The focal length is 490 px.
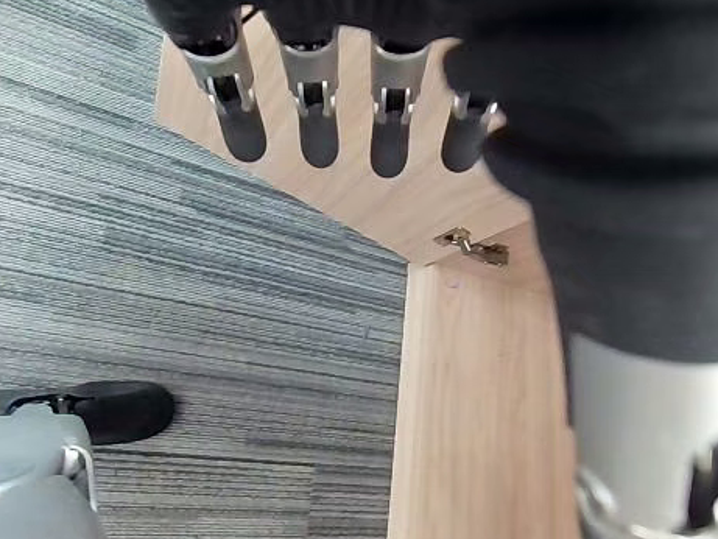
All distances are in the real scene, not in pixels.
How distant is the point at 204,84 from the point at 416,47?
0.059 meters

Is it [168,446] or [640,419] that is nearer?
[640,419]

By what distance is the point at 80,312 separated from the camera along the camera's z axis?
49.2 centimetres

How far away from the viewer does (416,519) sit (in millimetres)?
553

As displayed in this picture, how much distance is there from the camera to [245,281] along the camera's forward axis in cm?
57.8

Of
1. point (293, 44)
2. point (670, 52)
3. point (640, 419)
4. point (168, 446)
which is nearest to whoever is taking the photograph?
point (670, 52)

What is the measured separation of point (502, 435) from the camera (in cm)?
58.8

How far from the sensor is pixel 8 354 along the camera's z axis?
457 mm

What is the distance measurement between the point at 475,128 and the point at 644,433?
0.360ft

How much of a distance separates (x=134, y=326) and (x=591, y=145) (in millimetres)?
535

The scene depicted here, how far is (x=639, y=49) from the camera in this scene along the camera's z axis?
47mm

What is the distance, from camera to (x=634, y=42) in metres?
0.047

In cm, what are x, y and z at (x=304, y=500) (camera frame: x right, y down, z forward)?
(-6.3, 26.4, 55.6)

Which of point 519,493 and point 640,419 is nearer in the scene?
point 640,419

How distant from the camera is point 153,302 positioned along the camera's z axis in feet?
1.729

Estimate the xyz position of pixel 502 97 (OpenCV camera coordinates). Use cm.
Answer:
(1.8, -2.2, 6.3)

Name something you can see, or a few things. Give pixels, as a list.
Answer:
- hinge (477,250)

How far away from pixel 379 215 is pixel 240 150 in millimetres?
425
